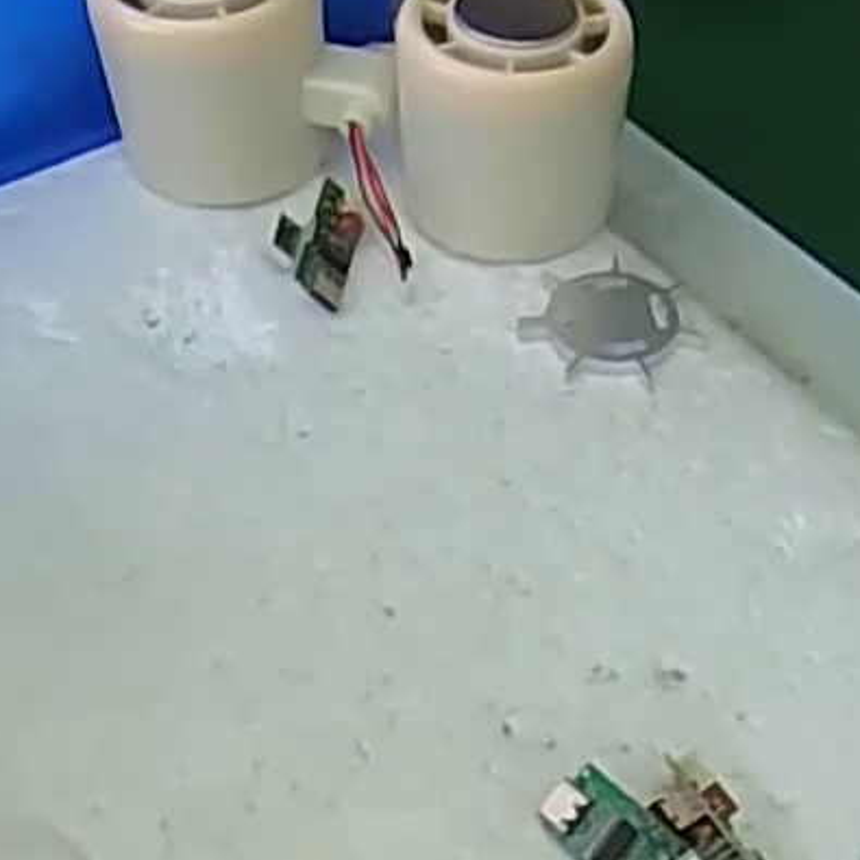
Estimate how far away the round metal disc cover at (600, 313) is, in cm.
33.7
